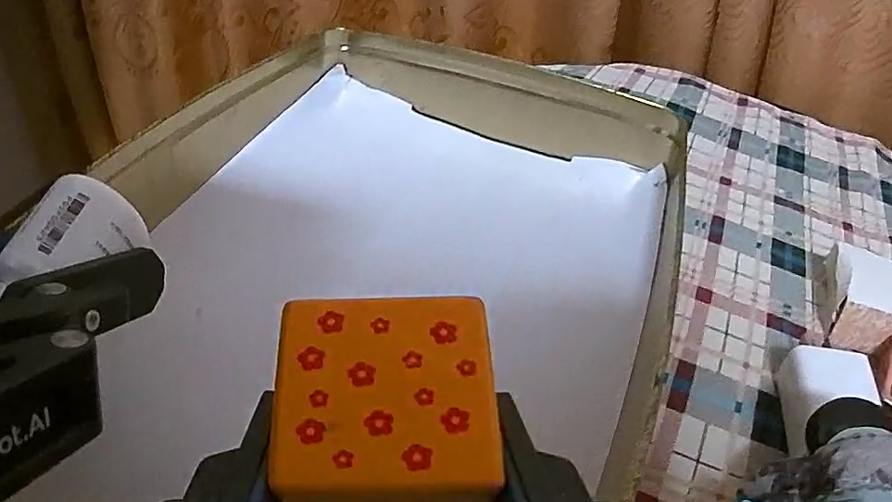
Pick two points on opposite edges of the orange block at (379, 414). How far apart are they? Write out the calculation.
Real size ≈ 3.9 cm
Edges: (272, 414), (498, 414)
Apparent size = 498 - 272 = 226 px
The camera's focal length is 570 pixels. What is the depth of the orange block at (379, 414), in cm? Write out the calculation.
Distance from the camera = focal length · real size / apparent size = 570 · 3.9 / 226 = 9.8 cm
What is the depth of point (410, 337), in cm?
10.3
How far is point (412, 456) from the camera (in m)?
0.089
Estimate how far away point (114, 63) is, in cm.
83.8
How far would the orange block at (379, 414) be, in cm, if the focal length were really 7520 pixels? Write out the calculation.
Distance from the camera = focal length · real size / apparent size = 7520 · 3.9 / 226 = 129.8 cm
